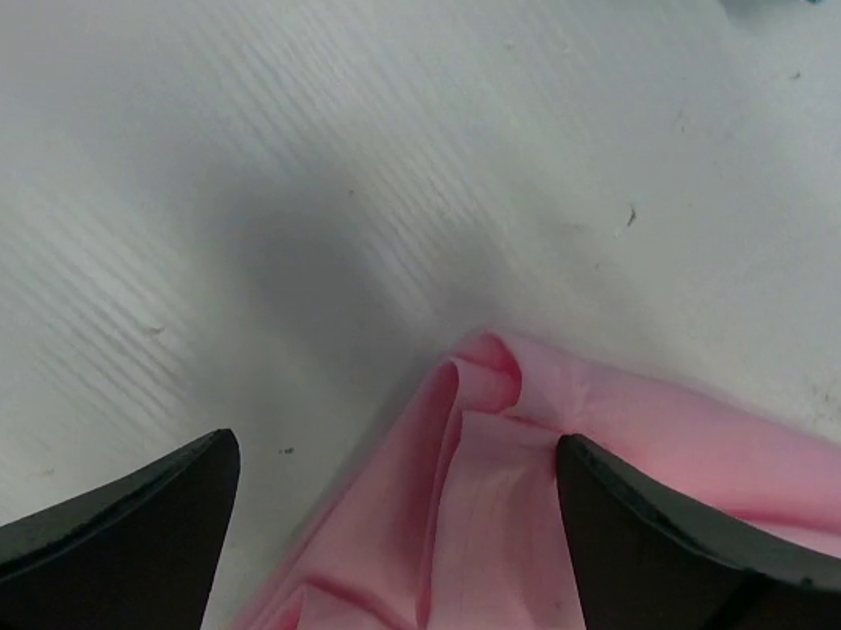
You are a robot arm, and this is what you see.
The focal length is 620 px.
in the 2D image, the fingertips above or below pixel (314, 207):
below
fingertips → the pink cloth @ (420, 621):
0.065 metres
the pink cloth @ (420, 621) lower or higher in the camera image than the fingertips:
lower
